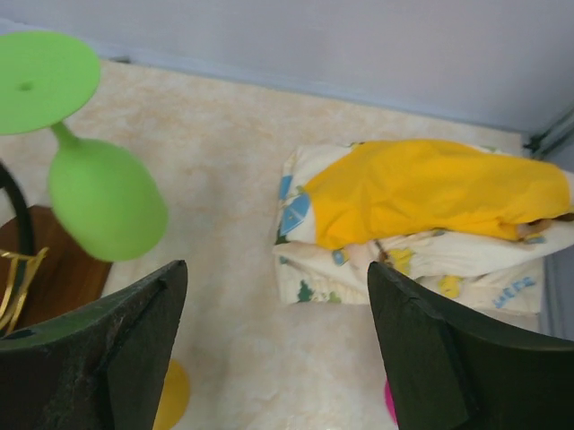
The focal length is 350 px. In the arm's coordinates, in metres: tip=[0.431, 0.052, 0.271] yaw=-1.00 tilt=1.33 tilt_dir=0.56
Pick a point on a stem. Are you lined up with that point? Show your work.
Stem: pixel (66, 138)
Where the gripper would land if it went straight down: (267, 340)
Gap right in the picture ≈ -0.134 m
Gap up in the picture ≈ 0.095 m
Picture right, in the arm's axes = (cos(yaw), sin(yaw)) = (cos(-1.00), sin(-1.00)) = (0.540, -0.841)
Picture up, in the arm's axes = (-sin(yaw), cos(yaw)) = (0.841, 0.540)
Move = gap right × picture right + gap up × picture up = -0.134 × (0.540, -0.841) + 0.095 × (0.841, 0.540) = (0.008, 0.164) m
Target = tip + move = (0.431, 0.052) + (0.008, 0.164) = (0.439, 0.216) m
Length of the move = √(0.008² + 0.164²) = 0.164 m
Lined up (within 0.02 m)? 0.164 ≥ 0.02, so no
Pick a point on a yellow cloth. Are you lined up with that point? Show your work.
Yellow cloth: pixel (407, 187)
Where the gripper would land if it went straight down: (267, 340)
Gap right in the picture ≈ 0.154 m
Gap up in the picture ≈ 0.158 m
Picture right, in the arm's axes = (cos(yaw), sin(yaw)) = (cos(-1.00), sin(-1.00)) = (0.540, -0.841)
Picture up, in the arm's axes = (-sin(yaw), cos(yaw)) = (0.841, 0.540)
Move = gap right × picture right + gap up × picture up = 0.154 × (0.540, -0.841) + 0.158 × (0.841, 0.540) = (0.216, -0.044) m
Target = tip + move = (0.431, 0.052) + (0.216, -0.044) = (0.647, 0.008) m
Length of the move = √(0.216² + (-0.044)²) = 0.220 m
Lined up (within 0.02 m)? 0.220 ≥ 0.02, so no
